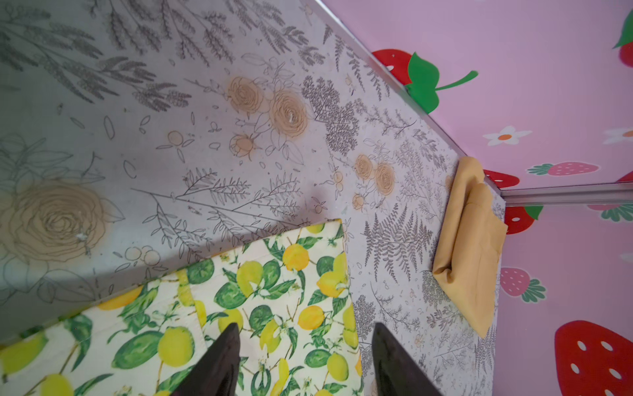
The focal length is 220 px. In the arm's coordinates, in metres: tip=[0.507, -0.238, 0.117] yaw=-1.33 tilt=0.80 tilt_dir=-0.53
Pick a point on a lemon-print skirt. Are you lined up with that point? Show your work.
Lemon-print skirt: pixel (126, 348)
Where the gripper would land if it went straight down: (239, 283)
Error right in the image ≈ -0.066 m
Error up in the image ≈ -0.027 m
Image right, in the arm's axes = (cos(yaw), sin(yaw)) = (cos(-1.33), sin(-1.33)) = (0.238, -0.971)
Image up, in the arm's axes = (-sin(yaw), cos(yaw)) = (0.971, 0.238)
Move = error right × image right + error up × image up = -0.066 × (0.238, -0.971) + (-0.027) × (0.971, 0.238) = (-0.042, 0.058) m
Goal = tip + move = (0.507, -0.238) + (-0.042, 0.058) = (0.465, -0.180) m
Length of the move = √((-0.042)² + 0.058²) = 0.072 m
Lined up (within 0.02 m)? 0.072 ≥ 0.02, so no
